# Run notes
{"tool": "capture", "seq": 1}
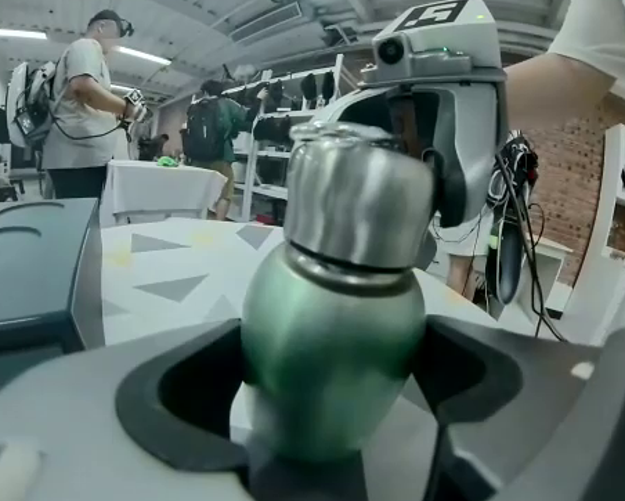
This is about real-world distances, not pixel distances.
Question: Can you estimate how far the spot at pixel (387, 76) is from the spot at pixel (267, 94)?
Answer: ~2.46 m

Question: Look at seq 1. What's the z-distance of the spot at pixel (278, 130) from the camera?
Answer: ~1.96 m

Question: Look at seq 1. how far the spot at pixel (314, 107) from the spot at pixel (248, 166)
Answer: ~1.02 m

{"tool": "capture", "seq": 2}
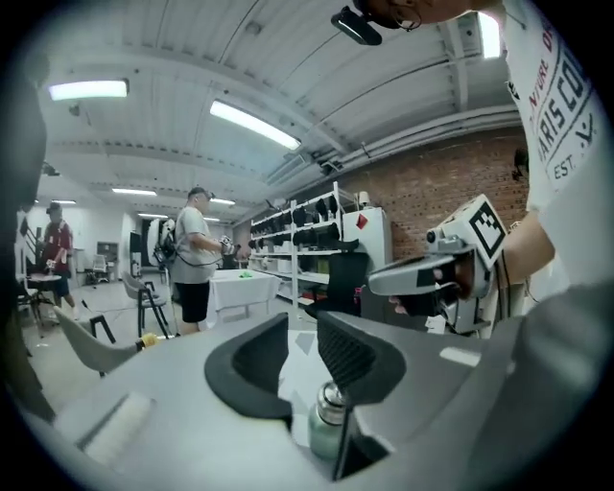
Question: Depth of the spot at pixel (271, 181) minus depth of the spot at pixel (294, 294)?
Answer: ~0.54 m

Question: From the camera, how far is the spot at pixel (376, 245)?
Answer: ~1.59 m

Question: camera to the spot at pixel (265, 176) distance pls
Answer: ~3.31 m

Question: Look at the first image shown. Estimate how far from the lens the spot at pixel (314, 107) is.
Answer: ~1.75 m

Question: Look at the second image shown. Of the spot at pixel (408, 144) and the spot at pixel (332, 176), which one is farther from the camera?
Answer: The spot at pixel (332, 176)

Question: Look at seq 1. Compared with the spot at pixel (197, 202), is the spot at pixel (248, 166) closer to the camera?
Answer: No

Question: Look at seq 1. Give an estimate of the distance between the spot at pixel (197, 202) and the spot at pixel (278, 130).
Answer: ~1.31 m

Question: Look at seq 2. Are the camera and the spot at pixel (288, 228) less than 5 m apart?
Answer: Yes

